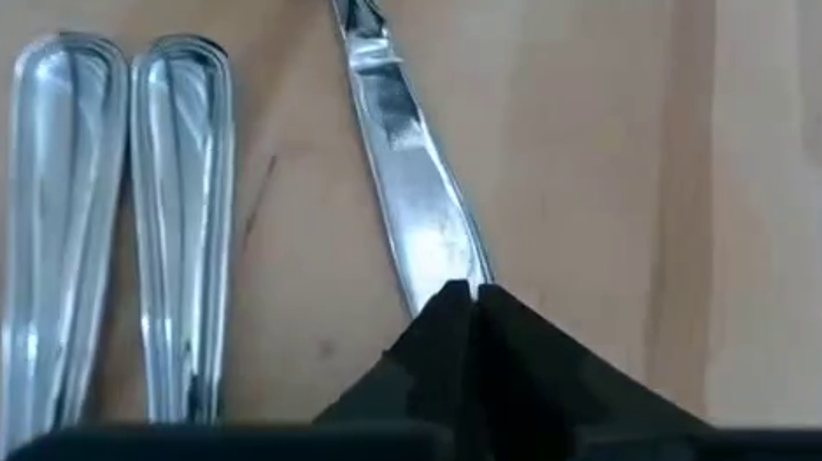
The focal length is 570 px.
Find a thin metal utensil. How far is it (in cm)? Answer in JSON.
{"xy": [181, 72], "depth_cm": 11.6}
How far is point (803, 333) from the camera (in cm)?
12.9
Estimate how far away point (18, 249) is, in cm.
9.7
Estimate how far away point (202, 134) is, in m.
0.112
